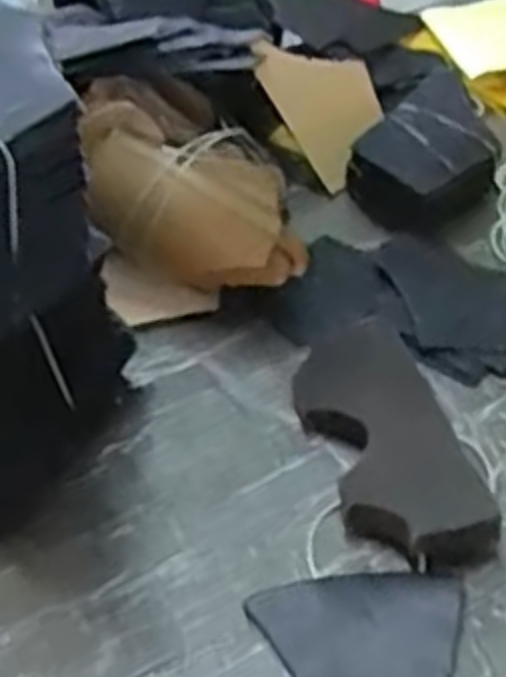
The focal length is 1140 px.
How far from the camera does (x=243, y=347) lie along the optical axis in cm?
56.7

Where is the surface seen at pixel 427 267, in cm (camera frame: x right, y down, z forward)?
(9.1, -3.7, 59.2)

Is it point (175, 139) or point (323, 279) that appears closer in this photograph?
point (175, 139)

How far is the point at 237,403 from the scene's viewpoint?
1.789 feet

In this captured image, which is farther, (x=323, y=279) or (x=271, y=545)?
(x=323, y=279)

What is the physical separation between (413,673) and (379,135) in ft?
0.955

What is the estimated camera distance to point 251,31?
586 mm

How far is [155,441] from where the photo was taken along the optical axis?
53.4cm

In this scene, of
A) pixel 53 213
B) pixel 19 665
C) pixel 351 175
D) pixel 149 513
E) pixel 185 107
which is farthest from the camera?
pixel 351 175

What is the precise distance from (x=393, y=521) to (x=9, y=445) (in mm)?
170

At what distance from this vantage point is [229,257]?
553 mm

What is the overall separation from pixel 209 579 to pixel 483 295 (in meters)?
0.200

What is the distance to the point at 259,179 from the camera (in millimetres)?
534

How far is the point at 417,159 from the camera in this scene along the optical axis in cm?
60.1

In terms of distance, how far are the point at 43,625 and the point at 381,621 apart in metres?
0.134

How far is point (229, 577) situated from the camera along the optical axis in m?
0.481

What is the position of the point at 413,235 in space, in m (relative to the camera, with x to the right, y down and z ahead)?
(0.087, -0.056, 0.615)

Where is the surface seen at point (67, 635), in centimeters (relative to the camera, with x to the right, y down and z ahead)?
(-7.2, 11.5, 46.8)

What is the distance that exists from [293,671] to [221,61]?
0.290m

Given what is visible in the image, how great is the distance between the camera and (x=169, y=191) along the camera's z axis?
0.540 metres

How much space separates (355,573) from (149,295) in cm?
18.4

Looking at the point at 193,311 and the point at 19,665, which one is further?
the point at 193,311

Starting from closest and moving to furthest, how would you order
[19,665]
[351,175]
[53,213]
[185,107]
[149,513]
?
[53,213] → [19,665] → [149,513] → [185,107] → [351,175]
